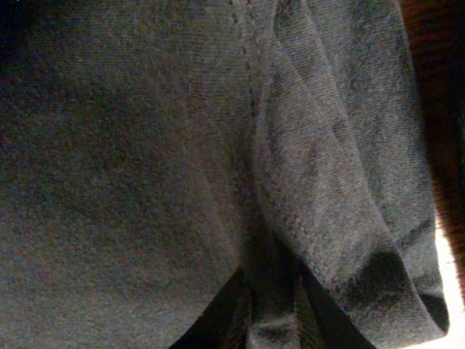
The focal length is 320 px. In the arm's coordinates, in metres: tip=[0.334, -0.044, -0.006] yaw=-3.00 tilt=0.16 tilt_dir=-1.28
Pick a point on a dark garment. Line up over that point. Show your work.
Dark garment: pixel (196, 168)
Spot straight below the gripper: (271, 288)
Gap right in the image ≈ -0.021 m
Gap up in the image ≈ 0.036 m
Image right, in the arm's axes = (cos(yaw), sin(yaw)) = (cos(-3.00), sin(-3.00)) = (-0.990, -0.141)
Image up, in the arm's axes = (-sin(yaw), cos(yaw)) = (0.141, -0.990)
Move = gap right · image right + gap up · image up = -0.021 · (-0.990, -0.141) + 0.036 · (0.141, -0.990) = (0.026, -0.033) m
New position = tip + move = (0.334, -0.044) + (0.026, -0.033) = (0.360, -0.077) m
Length of the move = √(0.026² + (-0.033)²) = 0.042 m
Already lined up (within 0.02 m)? 0.042 ≥ 0.02, so no
